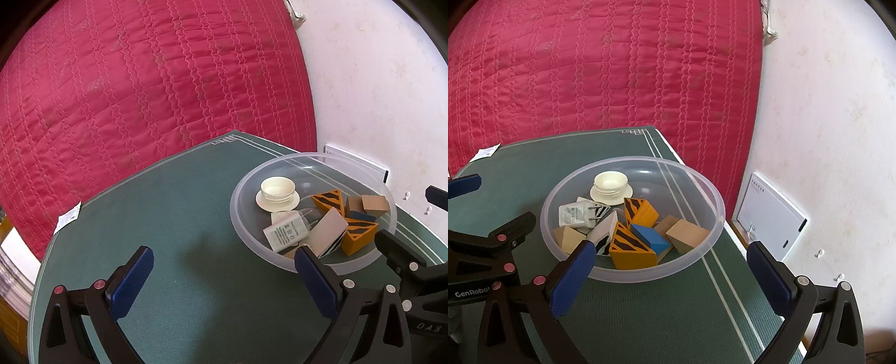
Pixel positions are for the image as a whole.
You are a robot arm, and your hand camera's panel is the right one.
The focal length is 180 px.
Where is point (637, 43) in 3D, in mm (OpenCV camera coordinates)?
(-122, -501, 499)

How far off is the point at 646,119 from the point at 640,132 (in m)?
0.119

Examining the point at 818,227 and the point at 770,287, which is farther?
the point at 818,227

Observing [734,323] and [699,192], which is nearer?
[734,323]

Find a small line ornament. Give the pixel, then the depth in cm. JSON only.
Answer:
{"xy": [635, 132], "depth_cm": 55.8}

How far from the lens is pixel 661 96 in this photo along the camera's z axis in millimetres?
627

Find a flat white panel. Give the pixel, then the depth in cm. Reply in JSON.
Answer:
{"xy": [769, 216], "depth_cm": 75.9}

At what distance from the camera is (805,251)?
0.549 metres

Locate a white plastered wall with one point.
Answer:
[831, 108]

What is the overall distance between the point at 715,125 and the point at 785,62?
1.498 feet

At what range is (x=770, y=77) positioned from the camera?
64.1 cm

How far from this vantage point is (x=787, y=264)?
25.07 inches

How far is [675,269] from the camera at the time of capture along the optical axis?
132mm

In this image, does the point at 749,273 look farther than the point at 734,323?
Yes

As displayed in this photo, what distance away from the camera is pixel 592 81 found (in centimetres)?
52.6

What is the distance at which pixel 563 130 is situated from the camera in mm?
570

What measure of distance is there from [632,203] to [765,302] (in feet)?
0.591

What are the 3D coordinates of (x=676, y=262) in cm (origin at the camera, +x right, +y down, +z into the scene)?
(0.4, 6.5, 13.6)

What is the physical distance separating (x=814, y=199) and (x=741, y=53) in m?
0.671

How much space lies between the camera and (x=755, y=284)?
15.0cm
